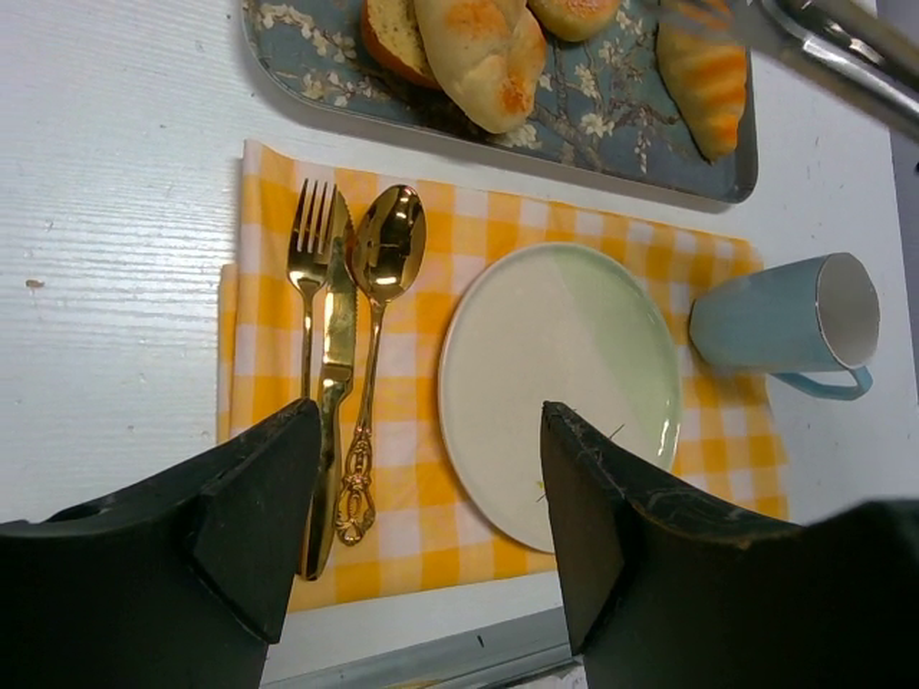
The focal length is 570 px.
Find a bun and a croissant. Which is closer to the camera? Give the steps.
Bun: pixel (483, 43), depth ≈ 31.1 cm
Croissant: pixel (704, 72), depth ≈ 45.4 cm
Depths: 31.1 < 45.4
Closer: bun
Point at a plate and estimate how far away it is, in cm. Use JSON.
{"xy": [556, 323], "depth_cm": 39.3}
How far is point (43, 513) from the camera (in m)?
0.255
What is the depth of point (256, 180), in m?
0.292
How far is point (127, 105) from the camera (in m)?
0.285
